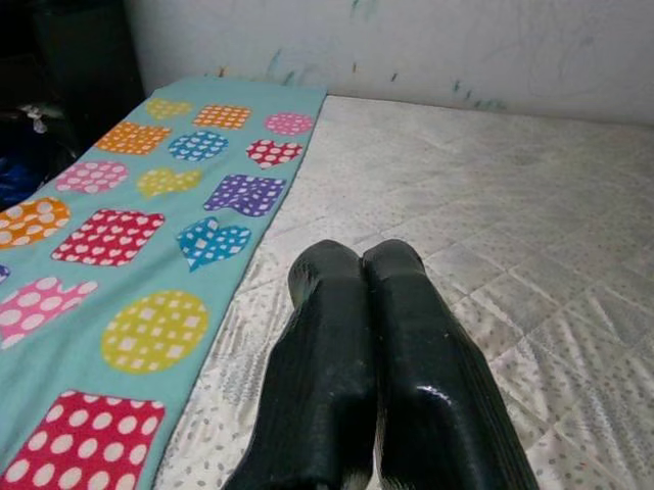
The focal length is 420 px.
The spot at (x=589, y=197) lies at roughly 90 cm from the camera.
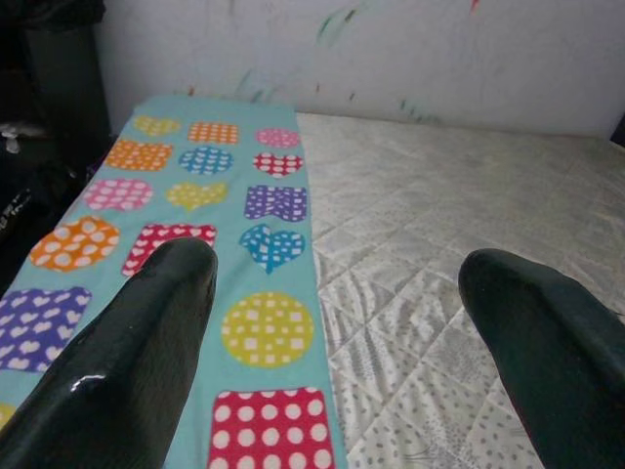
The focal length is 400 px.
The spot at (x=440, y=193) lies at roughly 102 cm from the camera.
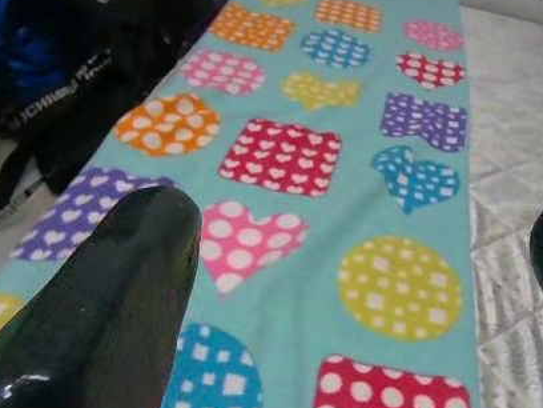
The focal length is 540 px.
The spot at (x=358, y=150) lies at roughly 75 cm from the camera.
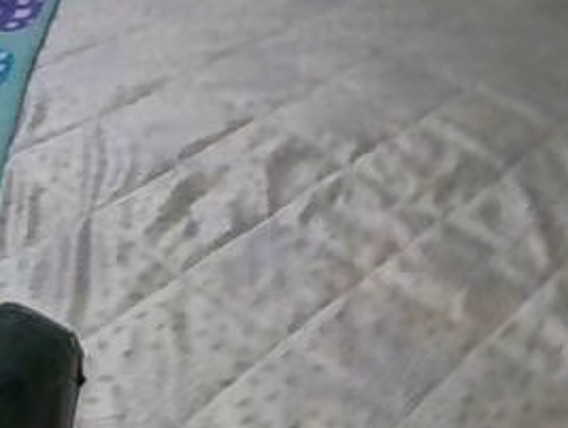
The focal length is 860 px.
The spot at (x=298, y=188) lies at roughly 73 cm from the camera.
